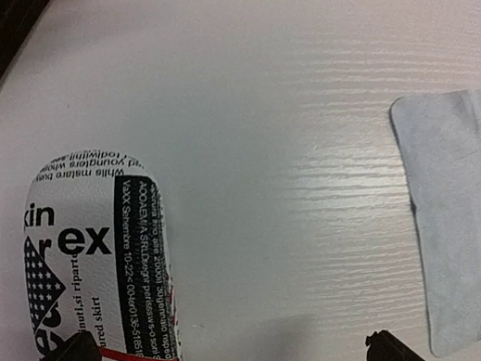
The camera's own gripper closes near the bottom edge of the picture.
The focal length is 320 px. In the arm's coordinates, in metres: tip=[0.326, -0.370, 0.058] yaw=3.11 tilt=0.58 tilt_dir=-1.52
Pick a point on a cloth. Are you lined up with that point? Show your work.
Cloth: pixel (467, 143)
Going straight down, the gripper lands at: (236, 321)
Error right in the picture ≈ 0.129 m
Error up in the picture ≈ 0.086 m
Picture right, in the arm's axes = (cos(yaw), sin(yaw)) = (cos(3.11), sin(3.11)) = (-1.000, 0.032)
Picture up, in the arm's axes = (-sin(yaw), cos(yaw)) = (-0.032, -1.000)
Move = error right × picture right + error up × picture up = 0.129 × (-1.000, 0.032) + 0.086 × (-0.032, -1.000) = (-0.132, -0.082) m
Target = tip + move = (0.326, -0.370) + (-0.132, -0.082) = (0.194, -0.452) m
Distance to move = √((-0.132)² + (-0.082)²) = 0.155 m
Lined up (within 0.02 m)? 0.155 ≥ 0.02, so no
